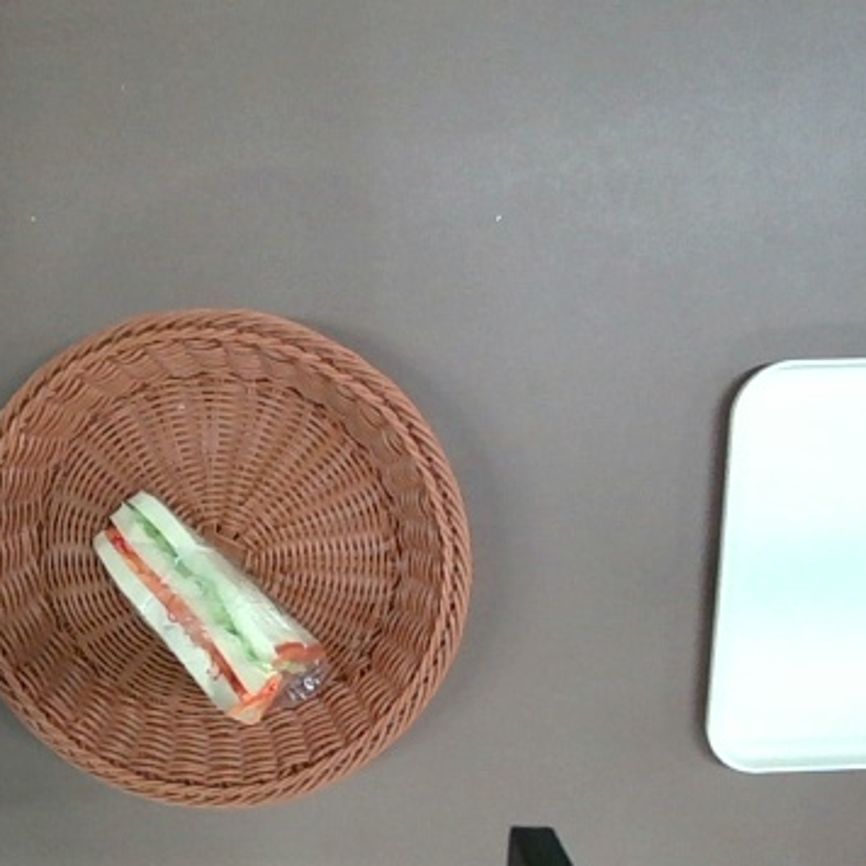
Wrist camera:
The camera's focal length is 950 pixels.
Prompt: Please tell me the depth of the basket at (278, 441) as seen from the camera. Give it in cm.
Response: 55.3 centimetres

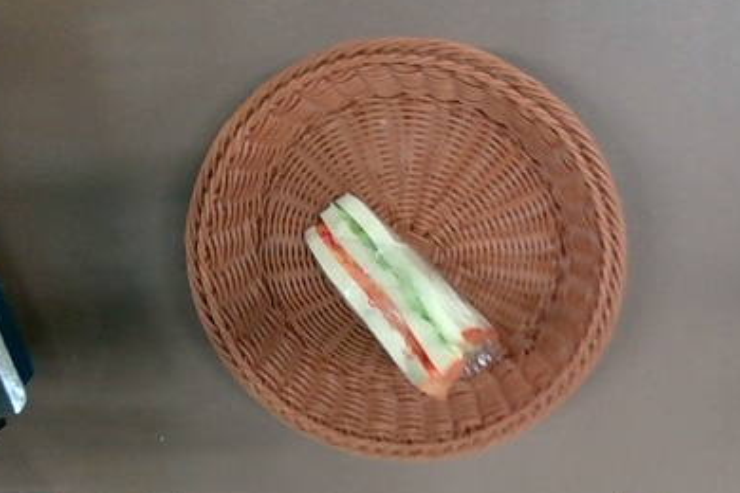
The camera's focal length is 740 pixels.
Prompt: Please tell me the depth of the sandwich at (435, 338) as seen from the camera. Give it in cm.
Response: 43.7 centimetres

